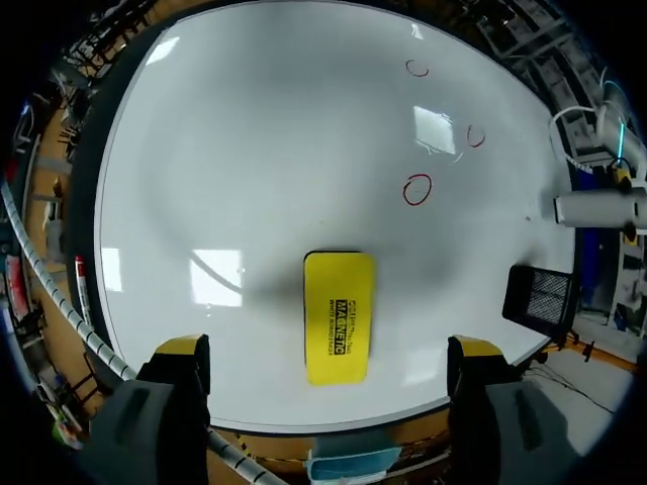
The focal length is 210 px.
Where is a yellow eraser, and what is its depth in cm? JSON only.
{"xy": [338, 278], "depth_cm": 14.5}
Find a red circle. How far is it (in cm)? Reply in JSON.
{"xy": [417, 176], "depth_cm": 17.5}
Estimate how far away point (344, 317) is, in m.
0.147
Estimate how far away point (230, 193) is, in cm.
15.5
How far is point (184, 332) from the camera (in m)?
0.155
